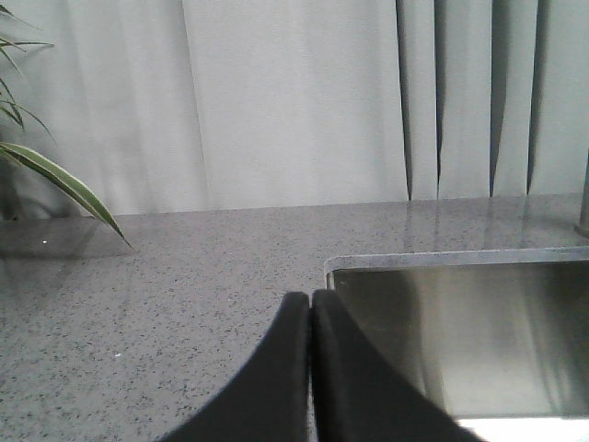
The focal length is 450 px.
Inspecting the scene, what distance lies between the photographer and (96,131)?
0.63 m

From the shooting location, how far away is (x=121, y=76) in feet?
1.97

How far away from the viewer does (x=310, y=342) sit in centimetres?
9.1

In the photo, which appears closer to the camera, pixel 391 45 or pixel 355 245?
pixel 355 245

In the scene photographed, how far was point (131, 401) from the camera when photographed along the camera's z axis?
0.943 feet

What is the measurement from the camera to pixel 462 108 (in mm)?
583

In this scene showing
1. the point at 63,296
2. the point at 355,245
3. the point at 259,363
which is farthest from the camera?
the point at 355,245

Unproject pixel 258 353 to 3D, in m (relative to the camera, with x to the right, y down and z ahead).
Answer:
(-0.004, 0.027, 0.082)

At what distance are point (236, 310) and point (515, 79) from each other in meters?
0.45

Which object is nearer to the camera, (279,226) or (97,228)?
(279,226)

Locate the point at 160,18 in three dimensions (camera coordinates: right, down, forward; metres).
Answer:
(-0.153, -0.232, 0.574)

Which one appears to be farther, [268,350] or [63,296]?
[63,296]

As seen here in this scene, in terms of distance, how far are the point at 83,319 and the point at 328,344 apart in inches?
14.12

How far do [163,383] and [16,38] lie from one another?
52.1 centimetres

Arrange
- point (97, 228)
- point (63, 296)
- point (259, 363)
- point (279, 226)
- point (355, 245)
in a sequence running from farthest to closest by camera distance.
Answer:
point (97, 228)
point (279, 226)
point (355, 245)
point (63, 296)
point (259, 363)

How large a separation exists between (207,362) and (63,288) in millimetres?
206

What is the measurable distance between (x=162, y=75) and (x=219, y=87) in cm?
7.7

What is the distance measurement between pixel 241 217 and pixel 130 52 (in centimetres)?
25.7

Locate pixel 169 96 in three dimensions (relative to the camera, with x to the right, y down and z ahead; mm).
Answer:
(-149, -142, 600)

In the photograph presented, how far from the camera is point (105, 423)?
0.27 m

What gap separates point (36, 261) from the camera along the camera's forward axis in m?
0.52

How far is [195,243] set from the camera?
1.735 feet

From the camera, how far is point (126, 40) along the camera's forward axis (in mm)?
585
